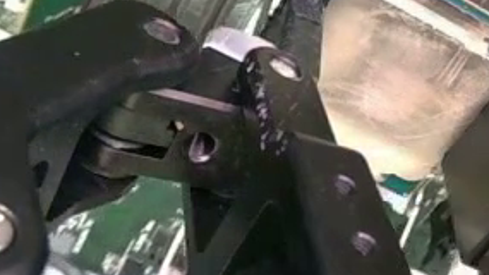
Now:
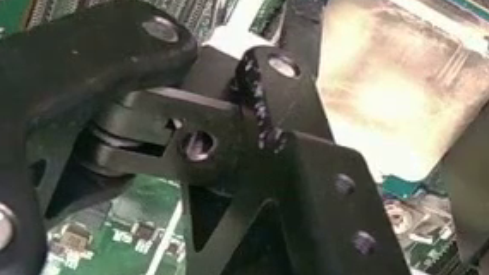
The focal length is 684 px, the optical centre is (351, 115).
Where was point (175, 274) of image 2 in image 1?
hidden
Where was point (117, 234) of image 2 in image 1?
hidden
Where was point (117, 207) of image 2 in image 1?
hidden
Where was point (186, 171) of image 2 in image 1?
on the gripper
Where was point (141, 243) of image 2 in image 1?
hidden
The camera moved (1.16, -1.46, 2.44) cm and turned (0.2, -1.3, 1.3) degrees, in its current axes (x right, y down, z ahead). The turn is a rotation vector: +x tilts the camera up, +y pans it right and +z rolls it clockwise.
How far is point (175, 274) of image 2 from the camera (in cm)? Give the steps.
Match in image 1: hidden, so can't triangulate
Depth by eye ≈ 20.0 cm
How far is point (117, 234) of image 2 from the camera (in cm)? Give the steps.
Match in image 1: hidden, so can't triangulate
Depth by eye ≈ 19.1 cm
